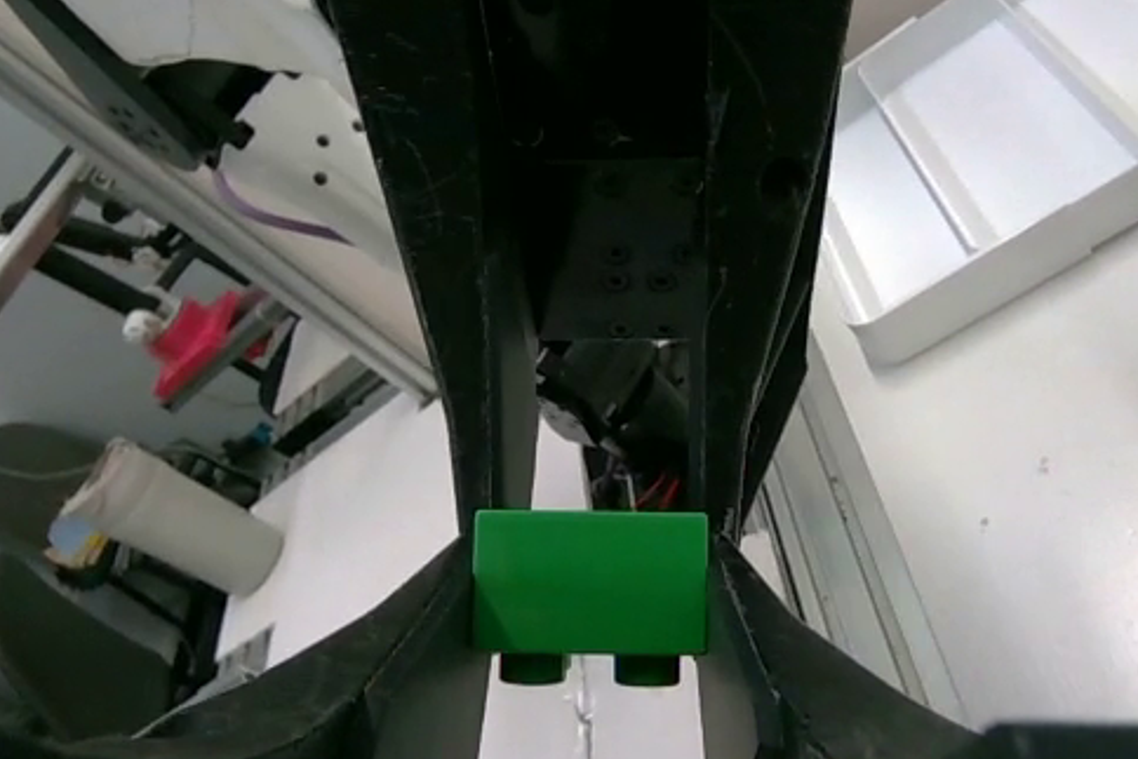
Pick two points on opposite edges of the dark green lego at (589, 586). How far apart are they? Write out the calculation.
Actual size ≈ 1.9 cm
Opposite edges: (589, 653), (591, 512)
Size in pixels = √((591 − 589)² + (653 − 512)²) = 141 px
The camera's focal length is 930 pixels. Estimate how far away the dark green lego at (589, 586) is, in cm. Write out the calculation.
Distance from the camera = focal length × actual size / size in pixels = 930 × 1.9 / 141 = 12.5 cm
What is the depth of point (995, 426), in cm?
49.2
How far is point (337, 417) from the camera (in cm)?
109.0
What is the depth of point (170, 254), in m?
1.364
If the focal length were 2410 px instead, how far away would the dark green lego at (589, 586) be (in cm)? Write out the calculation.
Distance from the camera = focal length × actual size / size in pixels = 2410 × 1.9 / 141 = 32.5 cm
